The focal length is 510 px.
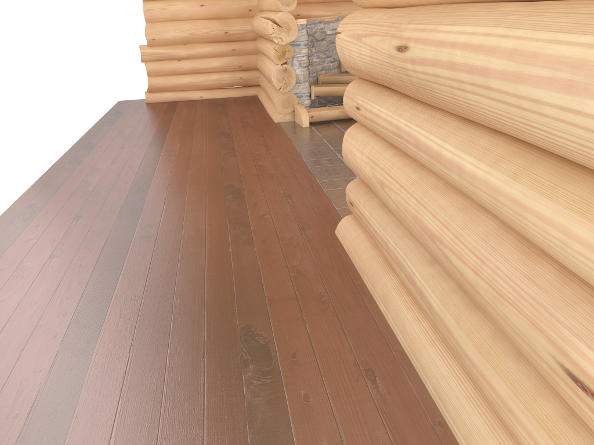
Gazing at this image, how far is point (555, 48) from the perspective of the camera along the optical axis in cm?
136

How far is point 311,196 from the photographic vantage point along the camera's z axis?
488cm

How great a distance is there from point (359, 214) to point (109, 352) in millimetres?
1832

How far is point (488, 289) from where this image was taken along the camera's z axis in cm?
179

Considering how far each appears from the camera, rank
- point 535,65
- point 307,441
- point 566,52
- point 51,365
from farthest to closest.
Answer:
point 51,365
point 307,441
point 535,65
point 566,52

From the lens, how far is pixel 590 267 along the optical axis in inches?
51.8

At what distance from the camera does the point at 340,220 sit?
4289mm

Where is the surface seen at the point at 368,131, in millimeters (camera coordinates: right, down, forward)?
(479, -607, 3439)

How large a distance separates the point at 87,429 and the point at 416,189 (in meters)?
1.85

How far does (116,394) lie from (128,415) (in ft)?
0.56

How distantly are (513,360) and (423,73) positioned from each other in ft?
3.92

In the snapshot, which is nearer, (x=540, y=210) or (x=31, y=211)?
(x=540, y=210)

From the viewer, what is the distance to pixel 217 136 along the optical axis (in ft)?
24.5

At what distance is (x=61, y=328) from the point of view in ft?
9.81

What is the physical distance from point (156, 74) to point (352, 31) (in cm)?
821

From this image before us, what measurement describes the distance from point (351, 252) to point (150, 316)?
1.42m

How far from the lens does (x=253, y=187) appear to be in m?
5.22

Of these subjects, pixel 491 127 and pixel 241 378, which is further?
pixel 241 378

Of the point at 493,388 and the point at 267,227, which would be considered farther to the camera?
the point at 267,227

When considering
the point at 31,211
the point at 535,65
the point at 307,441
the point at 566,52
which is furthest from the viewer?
the point at 31,211

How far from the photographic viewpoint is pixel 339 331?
2824 millimetres

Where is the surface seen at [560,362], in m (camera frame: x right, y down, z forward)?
(0.73, 0.39, 1.43)

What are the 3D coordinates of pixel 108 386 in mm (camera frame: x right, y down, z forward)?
(-912, 797, 2492)
